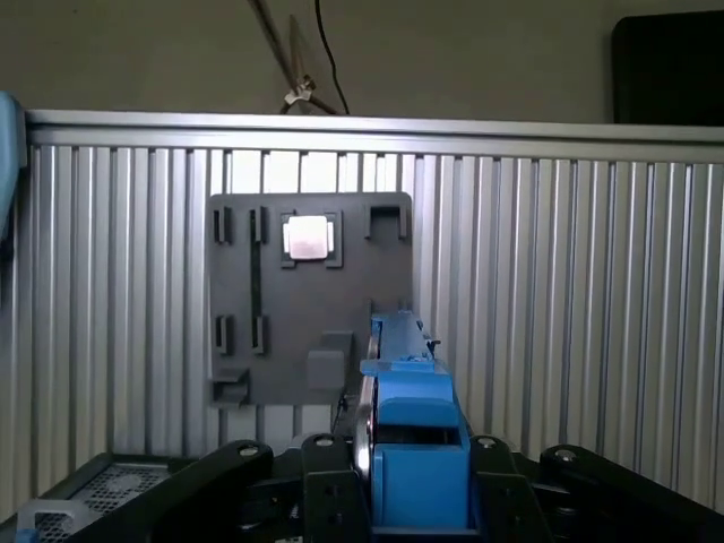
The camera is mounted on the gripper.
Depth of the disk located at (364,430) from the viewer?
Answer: Roughly 11.6cm from the viewpoint.
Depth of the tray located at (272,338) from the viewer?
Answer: Roughly 45.4cm from the viewpoint.
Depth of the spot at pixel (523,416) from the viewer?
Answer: Roughly 45.8cm from the viewpoint.
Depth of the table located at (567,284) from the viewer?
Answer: Roughly 46.2cm from the viewpoint.
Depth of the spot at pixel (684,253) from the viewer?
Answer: Roughly 46.1cm from the viewpoint.
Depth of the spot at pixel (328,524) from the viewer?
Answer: Roughly 8.2cm from the viewpoint.
